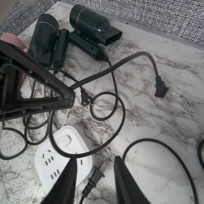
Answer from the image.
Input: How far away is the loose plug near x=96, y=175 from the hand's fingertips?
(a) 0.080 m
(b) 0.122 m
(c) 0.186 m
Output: (b) 0.122 m
